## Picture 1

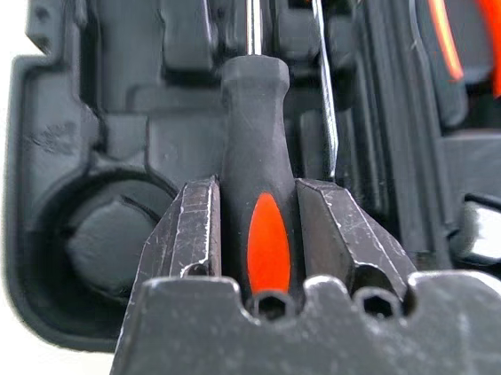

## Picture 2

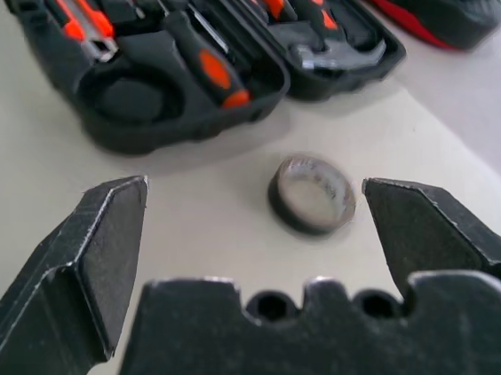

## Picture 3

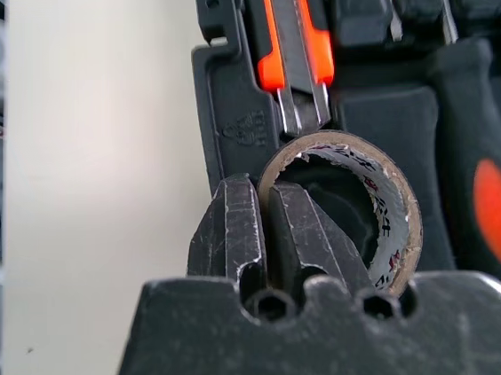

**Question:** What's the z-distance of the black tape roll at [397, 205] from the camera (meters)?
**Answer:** 0.102 m

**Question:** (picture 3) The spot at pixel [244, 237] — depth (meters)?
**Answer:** 0.067 m

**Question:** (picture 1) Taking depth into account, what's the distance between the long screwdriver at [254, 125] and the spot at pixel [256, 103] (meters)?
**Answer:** 0.006 m

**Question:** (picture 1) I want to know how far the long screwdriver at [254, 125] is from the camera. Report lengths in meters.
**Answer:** 0.097 m

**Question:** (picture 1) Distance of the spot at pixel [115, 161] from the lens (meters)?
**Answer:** 0.121 m

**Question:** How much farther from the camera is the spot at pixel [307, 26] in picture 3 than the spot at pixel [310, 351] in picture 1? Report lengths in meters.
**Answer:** 0.084 m

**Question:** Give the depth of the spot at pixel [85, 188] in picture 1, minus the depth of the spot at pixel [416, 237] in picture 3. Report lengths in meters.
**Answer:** 0.021 m

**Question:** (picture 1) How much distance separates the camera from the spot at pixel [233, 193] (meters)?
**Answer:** 0.092 m

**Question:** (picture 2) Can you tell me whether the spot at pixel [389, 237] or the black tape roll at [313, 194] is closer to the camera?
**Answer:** the spot at pixel [389, 237]

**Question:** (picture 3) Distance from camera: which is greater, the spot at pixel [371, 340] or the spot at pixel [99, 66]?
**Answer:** the spot at pixel [99, 66]

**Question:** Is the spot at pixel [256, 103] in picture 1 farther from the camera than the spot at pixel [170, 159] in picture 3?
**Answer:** no

